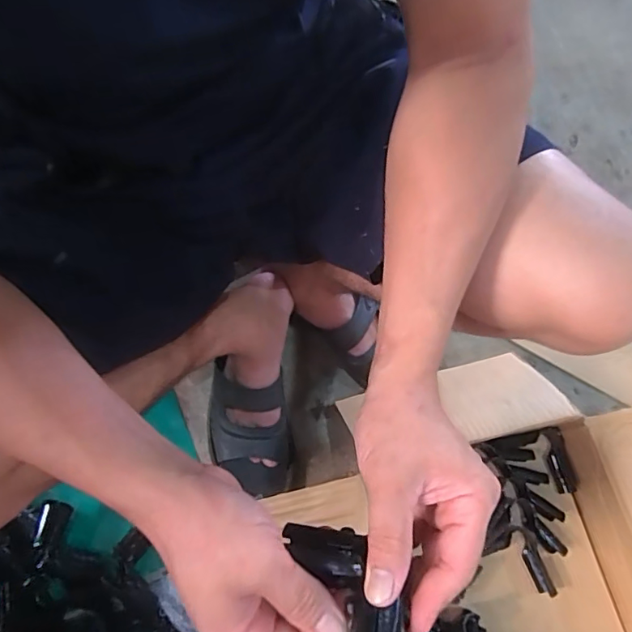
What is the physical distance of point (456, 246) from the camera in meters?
0.34

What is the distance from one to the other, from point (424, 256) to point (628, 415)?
0.39 m

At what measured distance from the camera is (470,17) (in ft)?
1.05

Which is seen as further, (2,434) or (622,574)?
(622,574)

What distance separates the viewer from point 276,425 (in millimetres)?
665

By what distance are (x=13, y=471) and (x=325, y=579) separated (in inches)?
9.81

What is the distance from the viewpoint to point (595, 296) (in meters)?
0.36

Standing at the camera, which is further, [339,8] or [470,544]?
[339,8]

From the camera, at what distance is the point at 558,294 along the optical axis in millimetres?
369

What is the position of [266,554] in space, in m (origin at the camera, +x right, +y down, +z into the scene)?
(-0.027, 0.129, 0.274)

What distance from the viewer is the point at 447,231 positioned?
1.121 ft

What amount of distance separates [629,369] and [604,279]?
1.609 ft

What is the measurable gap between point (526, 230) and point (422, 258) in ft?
0.31

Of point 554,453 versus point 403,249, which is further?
point 554,453

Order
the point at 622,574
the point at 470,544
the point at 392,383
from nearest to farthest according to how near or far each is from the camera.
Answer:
the point at 470,544 → the point at 392,383 → the point at 622,574

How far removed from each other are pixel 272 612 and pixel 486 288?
0.27 m

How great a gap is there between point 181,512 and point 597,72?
1128 mm

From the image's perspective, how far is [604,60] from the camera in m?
1.01

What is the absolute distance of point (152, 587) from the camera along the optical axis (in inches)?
23.96

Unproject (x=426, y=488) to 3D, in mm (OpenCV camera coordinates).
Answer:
(64, 101, 294)

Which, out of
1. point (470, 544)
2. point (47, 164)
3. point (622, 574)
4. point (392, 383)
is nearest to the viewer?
point (470, 544)

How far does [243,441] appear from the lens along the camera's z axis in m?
0.66

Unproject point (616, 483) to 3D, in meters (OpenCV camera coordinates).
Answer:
(0.337, 0.188, 0.566)
